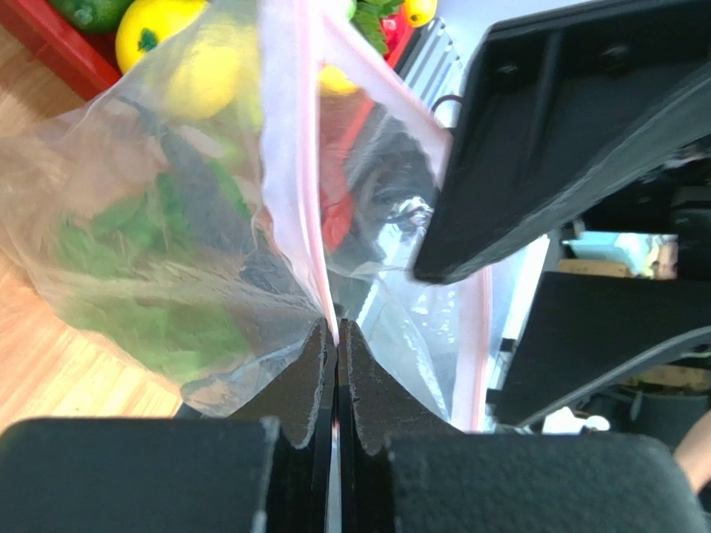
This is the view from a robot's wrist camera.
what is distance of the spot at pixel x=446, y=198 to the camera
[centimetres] 13.8 centimetres
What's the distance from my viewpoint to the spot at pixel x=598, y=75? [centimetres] 13.8 centimetres
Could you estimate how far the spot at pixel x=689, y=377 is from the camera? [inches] 145.9 inches
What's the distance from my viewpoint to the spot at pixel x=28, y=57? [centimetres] 34.1 centimetres
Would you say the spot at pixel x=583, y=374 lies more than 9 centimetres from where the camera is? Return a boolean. true
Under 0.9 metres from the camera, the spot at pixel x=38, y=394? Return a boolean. true
